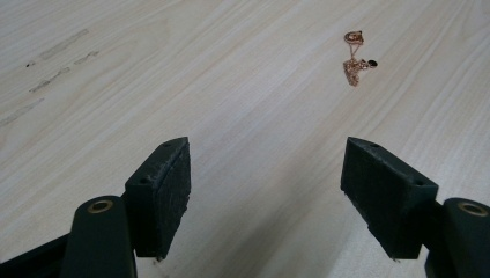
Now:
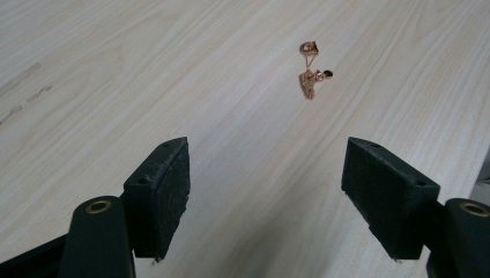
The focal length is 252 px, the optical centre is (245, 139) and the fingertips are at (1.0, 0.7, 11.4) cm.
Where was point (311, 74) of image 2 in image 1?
[356, 62]
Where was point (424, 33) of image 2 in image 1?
[470, 32]
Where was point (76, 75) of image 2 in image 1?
[123, 43]
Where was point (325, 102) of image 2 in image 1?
[369, 90]
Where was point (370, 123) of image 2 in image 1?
[414, 114]
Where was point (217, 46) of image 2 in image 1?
[263, 28]
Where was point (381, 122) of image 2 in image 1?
[426, 114]
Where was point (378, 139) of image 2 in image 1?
[421, 131]
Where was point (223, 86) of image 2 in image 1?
[268, 66]
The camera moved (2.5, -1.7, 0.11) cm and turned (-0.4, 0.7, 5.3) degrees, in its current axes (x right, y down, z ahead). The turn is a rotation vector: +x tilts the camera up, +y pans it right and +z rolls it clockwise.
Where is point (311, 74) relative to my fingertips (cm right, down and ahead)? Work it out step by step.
Match in image 1: (356, 62)
Lens distortion: small
Corrected for the turn = (356, 62) rotated by (0.4, -0.7, -5.3) degrees = (345, 51)
Disparity in x = 345 − 311 = 34 px
Pixels from centre = 345 − 245 = 100 px
Depth = (focal length × move right − pixels from centre × move ahead) / disparity = (252 × 2.5 − 100 × 0.11) / 34 = (630 − 11) / 34 = 619 / 34 = 18.2 cm
Right of the camera = (x − centre x) × depth / focal length = (311 − 245) × 18.2 / 252 = 4.8 cm
Down from the camera = (y − centre y) × depth / focal length = (74 − 139) × 18.2 / 252 = -4.7 cm
Offset = (right, down, depth) − fingertips = (4.8, -4.7, 18.2) − (1.0, 0.7, 11.4) = (3.8, -5.4, 6.8) cm
Between the fingers? no
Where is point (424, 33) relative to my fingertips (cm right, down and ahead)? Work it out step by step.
Match in image 1: (470, 32)
Lens distortion: small
Corrected for the turn = (470, 32) rotated by (0.4, -0.7, -5.3) degrees = (454, 11)
Disparity in x = 454 − 424 = 30 px
Pixels from centre = 454 − 245 = 209 px
Depth = (focal length × move right − pixels from centre × move ahead) / disparity = (252 × 2.5 − 209 × 0.11) / 30 = (630 − 22.99) / 30 = 607.01 / 30 = 20.2 cm
Right of the camera ≈ 14.6 cm
Down from the camera ≈ -8.6 cm
Offset = (right, down, depth) − fingertips = (14.6, -8.6, 20.2) − (1.0, 0.7, 11.4) = (13.6, -9.3, 8.8) cm
Between the fingers? no
